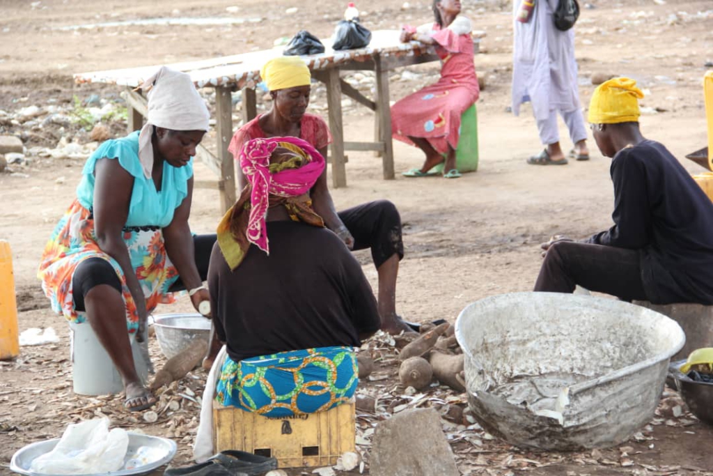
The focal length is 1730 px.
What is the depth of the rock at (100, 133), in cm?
1962.7
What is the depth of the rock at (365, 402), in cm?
696.0
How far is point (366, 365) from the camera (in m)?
7.642
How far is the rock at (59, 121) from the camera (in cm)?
2029.5
